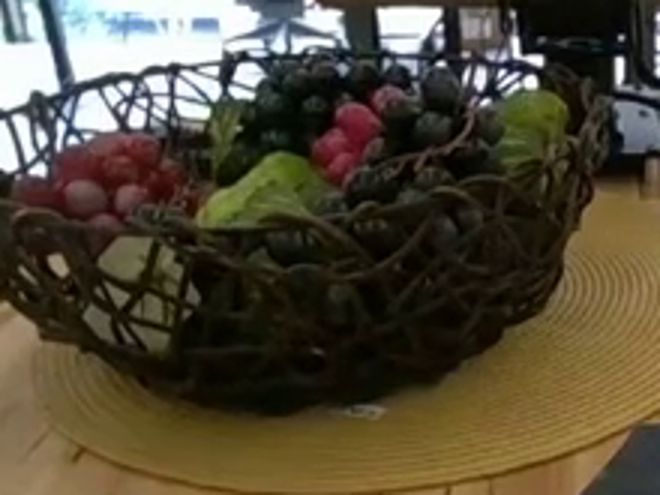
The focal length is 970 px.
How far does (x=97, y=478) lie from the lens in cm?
42.6

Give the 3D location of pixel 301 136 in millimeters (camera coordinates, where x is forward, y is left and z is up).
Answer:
(570, 13, 62)

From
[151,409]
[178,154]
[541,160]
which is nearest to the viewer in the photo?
[541,160]

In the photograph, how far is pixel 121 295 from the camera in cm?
41.0

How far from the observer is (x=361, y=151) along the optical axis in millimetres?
502

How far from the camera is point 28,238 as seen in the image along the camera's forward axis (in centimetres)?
41.0

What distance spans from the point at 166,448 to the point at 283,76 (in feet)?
0.800

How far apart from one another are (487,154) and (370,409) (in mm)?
125

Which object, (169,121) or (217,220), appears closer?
(217,220)

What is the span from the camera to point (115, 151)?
20.84 inches

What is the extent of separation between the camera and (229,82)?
62.8 centimetres

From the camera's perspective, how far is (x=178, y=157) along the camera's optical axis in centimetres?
59.9

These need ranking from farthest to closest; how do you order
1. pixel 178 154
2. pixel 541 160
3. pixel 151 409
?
pixel 178 154 > pixel 151 409 > pixel 541 160

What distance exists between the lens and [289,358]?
1.354 feet

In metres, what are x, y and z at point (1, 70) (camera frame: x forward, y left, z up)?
(4.715, 1.354, 0.752)

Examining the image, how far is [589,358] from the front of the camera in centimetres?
45.8

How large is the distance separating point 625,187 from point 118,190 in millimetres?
353

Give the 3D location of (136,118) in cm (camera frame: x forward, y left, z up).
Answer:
(62.8, 10.9, 7.5)

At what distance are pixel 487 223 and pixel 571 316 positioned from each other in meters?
0.126

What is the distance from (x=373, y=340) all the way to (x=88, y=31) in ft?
15.104

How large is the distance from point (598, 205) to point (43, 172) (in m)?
0.339

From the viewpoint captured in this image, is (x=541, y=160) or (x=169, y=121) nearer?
(x=541, y=160)
